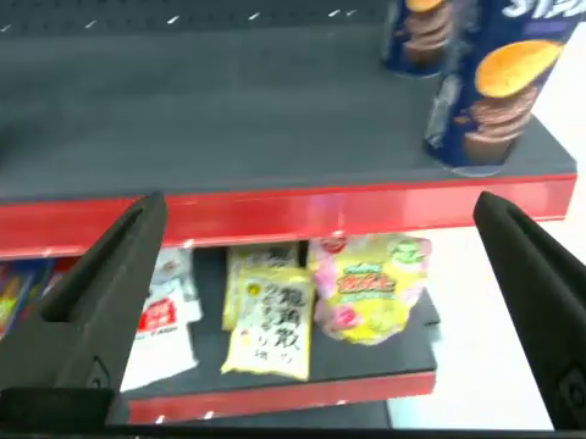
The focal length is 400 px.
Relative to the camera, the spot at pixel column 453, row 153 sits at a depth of 11.8 in.
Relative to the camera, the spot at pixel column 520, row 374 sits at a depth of 44.8 in.
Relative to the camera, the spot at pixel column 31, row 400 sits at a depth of 2.5 in.
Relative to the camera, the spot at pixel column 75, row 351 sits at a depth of 2.8 in.
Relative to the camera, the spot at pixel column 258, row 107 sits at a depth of 14.8 in.
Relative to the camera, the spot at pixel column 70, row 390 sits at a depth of 2.5 in.
